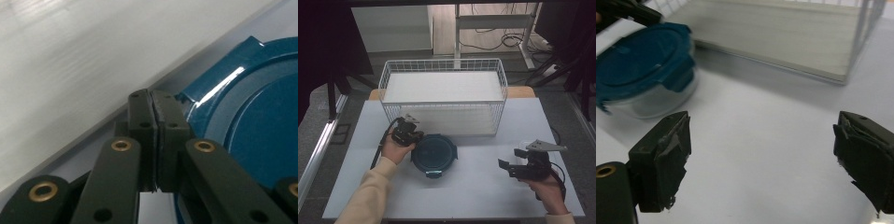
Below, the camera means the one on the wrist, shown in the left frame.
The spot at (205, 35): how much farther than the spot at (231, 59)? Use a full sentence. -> Along the optical axis, the spot at (205, 35) is offset behind the spot at (231, 59) by 8.7 cm.
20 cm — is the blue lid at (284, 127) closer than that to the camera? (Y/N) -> Y
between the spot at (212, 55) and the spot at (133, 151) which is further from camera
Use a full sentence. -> In terms of distance to the camera, between the spot at (212, 55) and the spot at (133, 151) the larger belongs to the spot at (212, 55).
